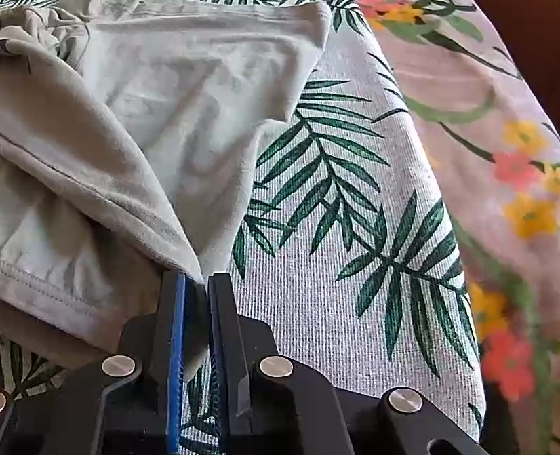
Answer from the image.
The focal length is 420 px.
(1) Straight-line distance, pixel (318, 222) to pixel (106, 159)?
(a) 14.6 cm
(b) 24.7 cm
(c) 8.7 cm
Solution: c
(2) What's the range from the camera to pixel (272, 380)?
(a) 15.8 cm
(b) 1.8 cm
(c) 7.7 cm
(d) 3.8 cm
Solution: c
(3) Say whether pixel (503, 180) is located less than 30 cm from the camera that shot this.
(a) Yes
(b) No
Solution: b
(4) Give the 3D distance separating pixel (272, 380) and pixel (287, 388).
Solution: 0.3 cm
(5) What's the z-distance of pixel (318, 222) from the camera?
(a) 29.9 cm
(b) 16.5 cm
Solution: b
